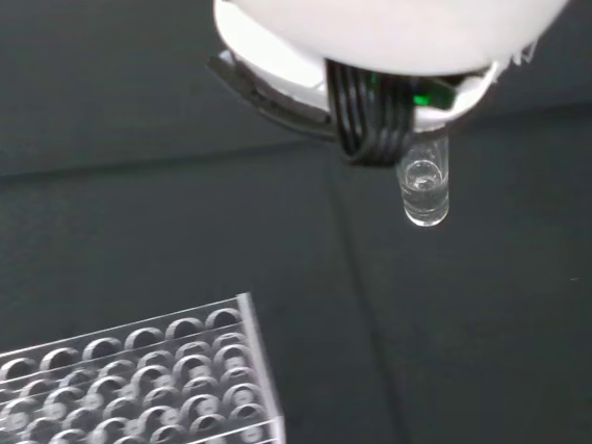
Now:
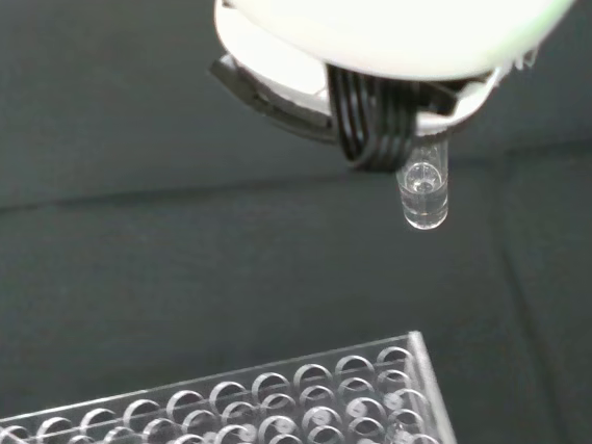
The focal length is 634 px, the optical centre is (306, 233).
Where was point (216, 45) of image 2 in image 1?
[76, 34]
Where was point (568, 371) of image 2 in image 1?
[387, 329]
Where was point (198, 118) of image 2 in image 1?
[53, 104]
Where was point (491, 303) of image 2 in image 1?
[325, 272]
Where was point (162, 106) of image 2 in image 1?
[17, 92]
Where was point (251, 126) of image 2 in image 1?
[107, 112]
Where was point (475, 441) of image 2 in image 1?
[302, 394]
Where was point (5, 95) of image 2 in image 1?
out of view
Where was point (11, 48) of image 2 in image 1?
out of view
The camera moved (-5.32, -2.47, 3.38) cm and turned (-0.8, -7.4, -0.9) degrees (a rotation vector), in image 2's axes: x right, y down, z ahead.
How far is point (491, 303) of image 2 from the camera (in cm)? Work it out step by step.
In image 1: (325, 272)
Lens distortion: small
Without the rotation = (325, 272) rotated by (0.8, 7.4, 0.9) degrees = (407, 264)
Parallax in x = 407 - 491 = -84 px
Pixels from centre = 407 - 306 = 101 px
Depth = (focal length × move right - pixels from centre × move ahead) / parallax = (634 × (-5.32) - 101 × 3.38) / (-84) = (-3372.88 - 341.38) / (-84) = -3714.26 / (-84) = 44.2 cm
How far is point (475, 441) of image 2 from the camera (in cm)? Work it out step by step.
In image 1: (302, 394)
Lens distortion: small
Without the rotation = (302, 394) rotated by (0.8, 7.4, 0.9) degrees = (382, 386)
Parallax in x = 382 - 475 = -93 px
Pixels from centre = 382 - 306 = 76 px
Depth = (focal length × move right - pixels from centre × move ahead) / parallax = (634 × (-5.32) - 76 × 3.38) / (-93) = (-3372.88 - 256.88) / (-93) = -3629.76 / (-93) = 39.0 cm
